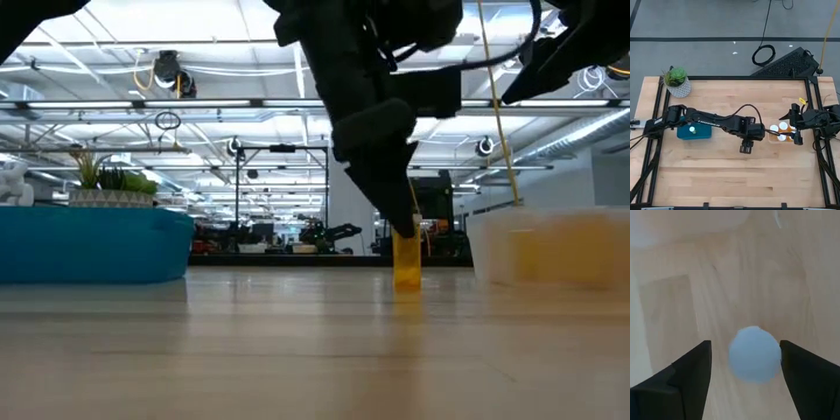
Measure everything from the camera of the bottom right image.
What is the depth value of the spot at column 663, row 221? 15.4 centimeters
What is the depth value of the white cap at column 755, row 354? 9.4 centimeters
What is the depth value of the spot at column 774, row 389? 14.3 centimeters
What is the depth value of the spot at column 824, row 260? 13.8 centimeters
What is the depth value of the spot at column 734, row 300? 14.7 centimeters
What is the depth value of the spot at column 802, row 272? 14.0 centimeters
